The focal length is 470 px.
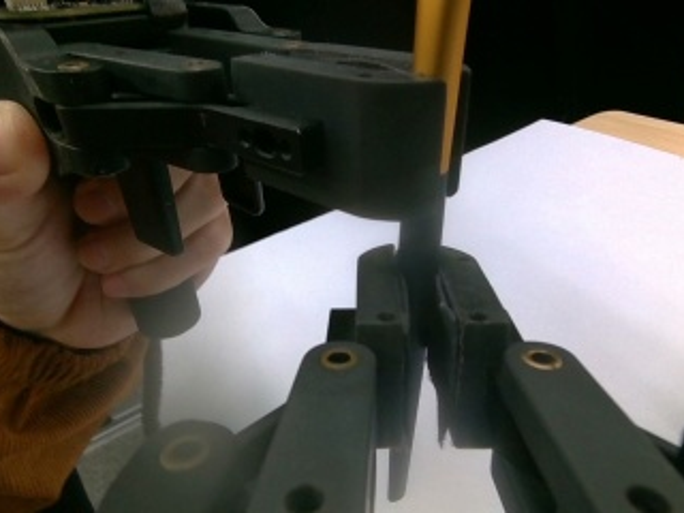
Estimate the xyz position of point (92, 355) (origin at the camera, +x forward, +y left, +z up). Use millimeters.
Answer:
(198, 102, -41)

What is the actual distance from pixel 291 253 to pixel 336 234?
0.05m

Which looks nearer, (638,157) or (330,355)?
(330,355)

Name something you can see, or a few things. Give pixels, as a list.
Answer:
- black handle [422, 229]

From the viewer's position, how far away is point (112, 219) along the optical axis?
0.14 m

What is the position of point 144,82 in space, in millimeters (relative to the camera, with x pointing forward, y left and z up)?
(94, 39, 35)

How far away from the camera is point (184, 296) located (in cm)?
17.4

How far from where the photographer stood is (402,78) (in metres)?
0.08

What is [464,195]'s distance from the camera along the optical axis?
1.567 feet

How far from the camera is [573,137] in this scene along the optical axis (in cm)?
50.5

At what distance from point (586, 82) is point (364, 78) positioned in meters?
1.07

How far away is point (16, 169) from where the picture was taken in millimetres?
107

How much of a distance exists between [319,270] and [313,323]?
0.08m

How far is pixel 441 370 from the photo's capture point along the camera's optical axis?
85mm

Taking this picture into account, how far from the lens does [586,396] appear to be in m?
0.06

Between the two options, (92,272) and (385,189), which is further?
(92,272)

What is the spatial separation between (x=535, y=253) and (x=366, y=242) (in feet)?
0.53

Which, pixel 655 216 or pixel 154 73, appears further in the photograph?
pixel 655 216
